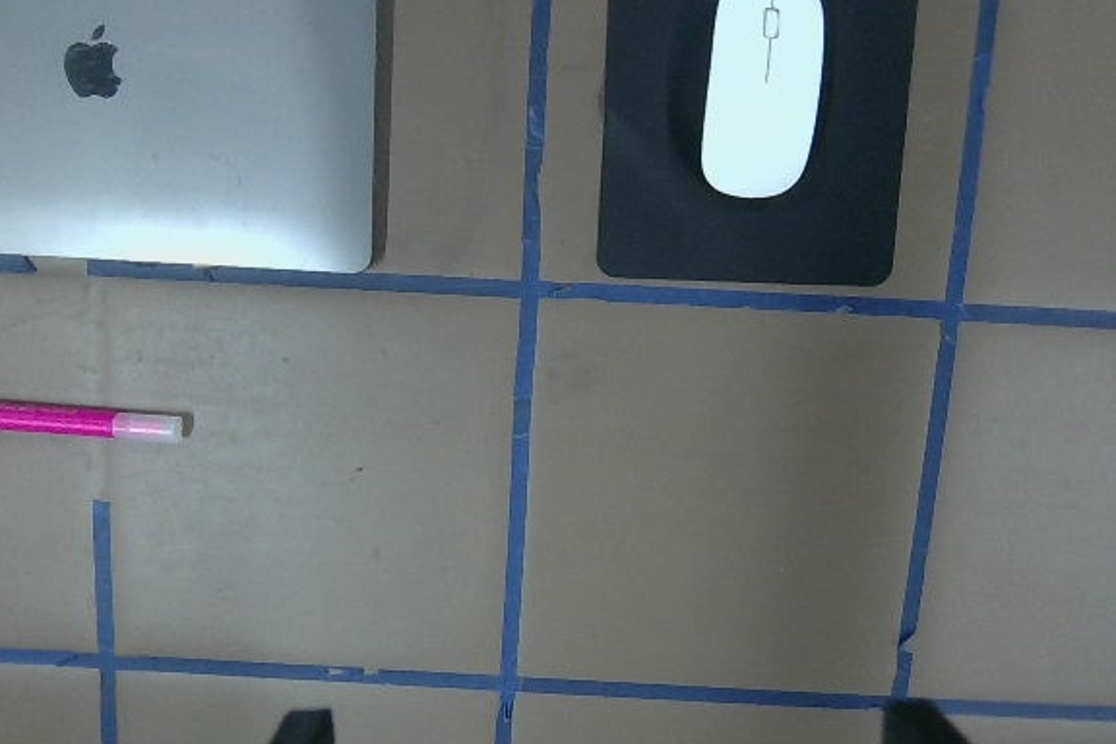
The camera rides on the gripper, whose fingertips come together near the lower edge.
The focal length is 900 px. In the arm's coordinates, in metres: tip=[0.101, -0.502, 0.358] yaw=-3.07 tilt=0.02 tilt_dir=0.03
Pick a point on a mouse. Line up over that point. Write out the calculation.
Mouse: at (762, 95)
Spot straight below the gripper: (568, 431)
Offset right in the picture ≈ 0.102 m
Offset up in the picture ≈ 0.179 m
Picture right, in the arm's axes = (cos(yaw), sin(yaw)) = (cos(-3.07), sin(-3.07)) = (-0.997, -0.072)
Picture up, in the arm's axes = (-sin(yaw), cos(yaw)) = (0.072, -0.997)
Move = offset right × picture right + offset up × picture up = 0.102 × (-0.997, -0.072) + 0.179 × (0.072, -0.997) = (-0.089, -0.186) m
New position = tip + move = (0.101, -0.502) + (-0.089, -0.186) = (0.012, -0.688) m
Length of the move = √((-0.089)² + (-0.186)²) = 0.206 m
Lined up to begin with (within 0.02 m)? 0.206 ≥ 0.02, so no
